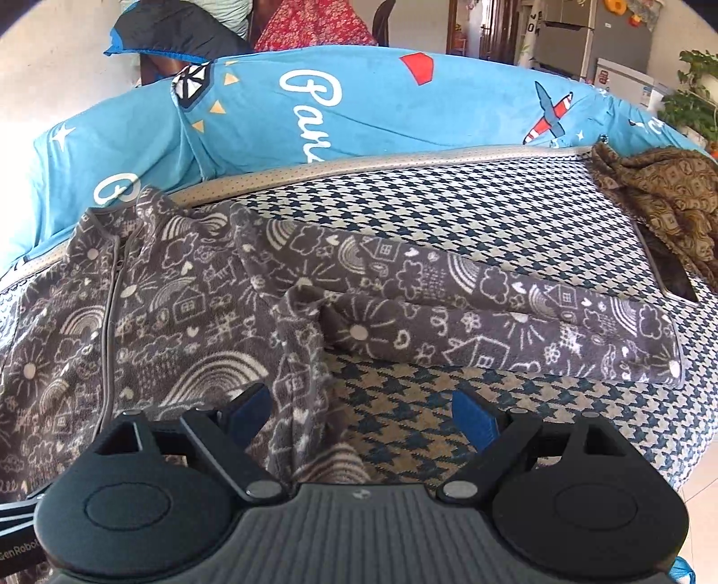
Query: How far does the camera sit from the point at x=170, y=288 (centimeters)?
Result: 27 centimeters.
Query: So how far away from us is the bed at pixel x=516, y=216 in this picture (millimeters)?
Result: 369 millimeters.
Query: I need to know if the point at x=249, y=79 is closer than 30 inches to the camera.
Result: Yes.
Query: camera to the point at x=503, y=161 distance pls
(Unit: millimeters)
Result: 485 millimeters.
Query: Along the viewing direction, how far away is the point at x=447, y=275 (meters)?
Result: 0.29 meters.
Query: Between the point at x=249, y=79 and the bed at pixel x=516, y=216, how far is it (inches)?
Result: 15 inches.
